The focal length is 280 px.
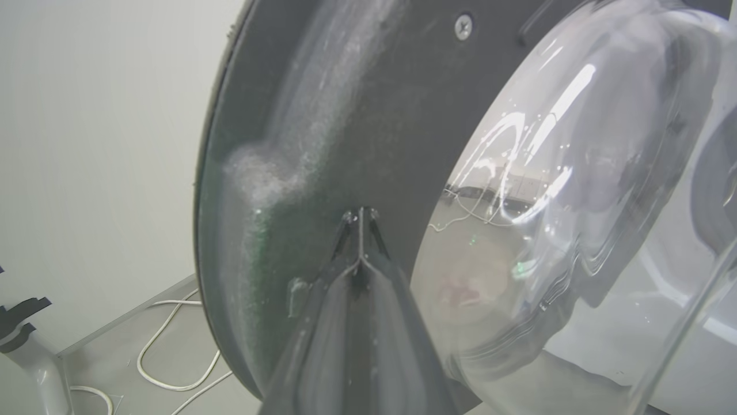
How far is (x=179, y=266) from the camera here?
0.783 metres

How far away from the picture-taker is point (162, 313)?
79.6cm
